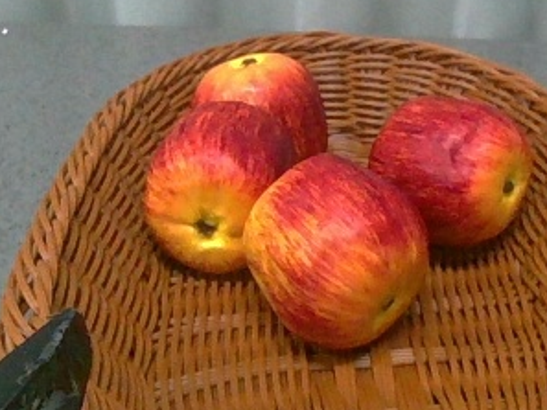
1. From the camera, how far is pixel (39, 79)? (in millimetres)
The camera is 556 mm from pixel (39, 79).
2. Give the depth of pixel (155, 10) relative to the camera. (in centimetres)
Close to 65.5 cm.
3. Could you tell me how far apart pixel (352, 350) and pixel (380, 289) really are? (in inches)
My estimate is 1.7 in.
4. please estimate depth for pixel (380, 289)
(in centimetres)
Approximately 26.2 cm.
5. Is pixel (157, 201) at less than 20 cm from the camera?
No.
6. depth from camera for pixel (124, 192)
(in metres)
0.336 m from the camera.
